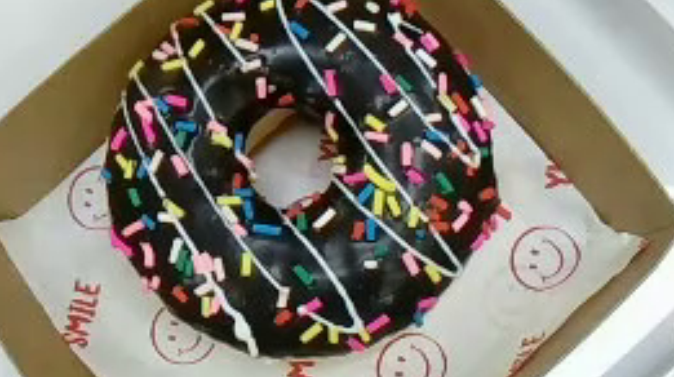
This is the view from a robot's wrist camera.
Ignore everything else; how wide is the chocolate sprinkled donut seen at (324,277)? No need to be exact. Answer: 0.09 m
